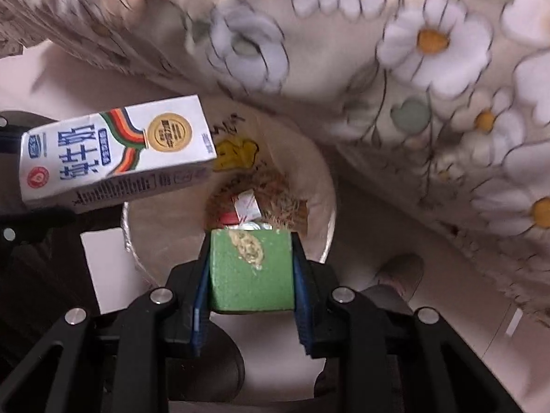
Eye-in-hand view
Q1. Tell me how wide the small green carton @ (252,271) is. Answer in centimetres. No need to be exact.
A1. I'd say 3 centimetres.

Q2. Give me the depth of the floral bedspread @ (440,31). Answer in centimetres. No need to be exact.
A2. The depth is 8 centimetres.

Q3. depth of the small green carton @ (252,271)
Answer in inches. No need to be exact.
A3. Depth: 4 inches.

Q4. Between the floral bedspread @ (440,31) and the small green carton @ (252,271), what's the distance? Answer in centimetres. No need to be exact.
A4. roughly 11 centimetres

